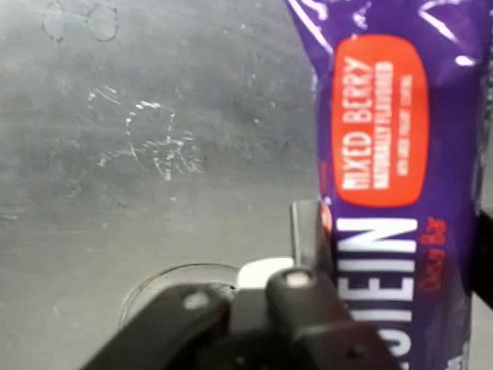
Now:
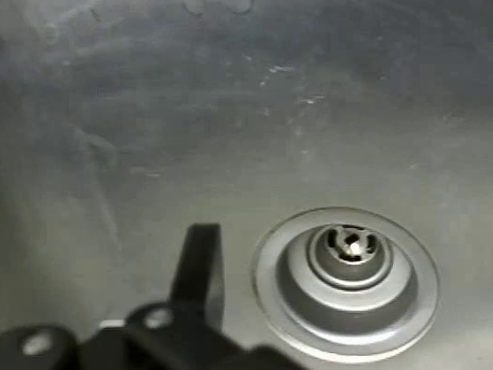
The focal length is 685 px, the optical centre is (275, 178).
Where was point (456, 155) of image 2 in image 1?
hidden
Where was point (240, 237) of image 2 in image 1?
[104, 293]
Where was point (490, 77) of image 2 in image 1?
hidden
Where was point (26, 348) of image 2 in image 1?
on the gripper
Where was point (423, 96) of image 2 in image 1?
[300, 142]
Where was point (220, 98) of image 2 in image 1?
[83, 133]
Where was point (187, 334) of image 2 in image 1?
on the gripper
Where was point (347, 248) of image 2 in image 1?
hidden
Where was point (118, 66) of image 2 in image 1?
out of view
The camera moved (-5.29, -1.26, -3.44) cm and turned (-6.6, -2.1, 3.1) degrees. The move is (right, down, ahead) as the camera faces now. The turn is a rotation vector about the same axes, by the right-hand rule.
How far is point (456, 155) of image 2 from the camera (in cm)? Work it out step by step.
Same point in image 1: hidden, so can't triangulate
Depth by eye ≈ 35.2 cm
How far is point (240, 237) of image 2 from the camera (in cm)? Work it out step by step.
Same point in image 1: (104, 293)
Lens distortion: small
Without the rotation = (104, 293) rotated by (6.6, 2.1, -3.1) degrees = (137, 221)
Parallax in x = 137 − 240 = -103 px
Pixels from centre = 137 − 275 = -138 px
Depth = (focal length × move right − pixels from centre × move ahead) ÷ parallax = (685 × (-5.29) − (-138) × (-3.44)) ÷ (-103) = (-3623.65 − 474.72) ÷ (-103) = -4098.37 ÷ (-103) = 39.8 cm
